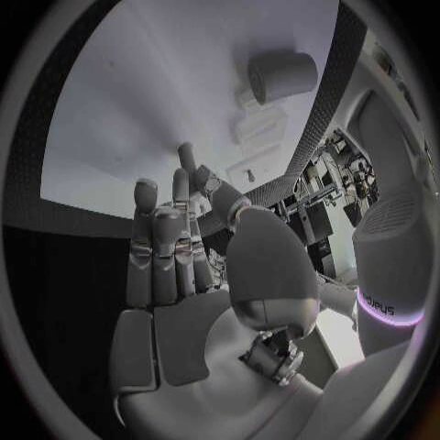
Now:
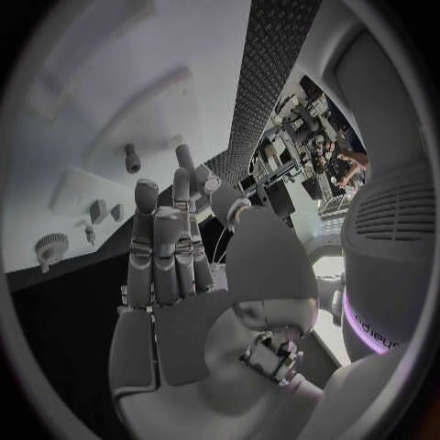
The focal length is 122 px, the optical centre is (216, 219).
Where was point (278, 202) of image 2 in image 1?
[316, 222]
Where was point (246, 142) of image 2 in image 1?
[295, 170]
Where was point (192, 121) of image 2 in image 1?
[273, 162]
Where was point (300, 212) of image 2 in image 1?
[337, 235]
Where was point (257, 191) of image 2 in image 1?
[298, 210]
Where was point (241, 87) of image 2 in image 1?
[297, 146]
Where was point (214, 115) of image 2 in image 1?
[282, 159]
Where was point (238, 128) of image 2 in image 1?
[292, 163]
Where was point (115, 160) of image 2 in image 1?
[238, 173]
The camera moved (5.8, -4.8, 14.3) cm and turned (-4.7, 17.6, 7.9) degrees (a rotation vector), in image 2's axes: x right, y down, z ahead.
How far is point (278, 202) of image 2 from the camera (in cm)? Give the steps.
Match in image 1: (316, 222)
Lens distortion: too large to triangulate
Depth ≈ 113.8 cm
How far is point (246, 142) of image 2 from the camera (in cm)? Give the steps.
Match in image 1: (295, 170)
Lens distortion: too large to triangulate
Depth ≈ 25.3 cm
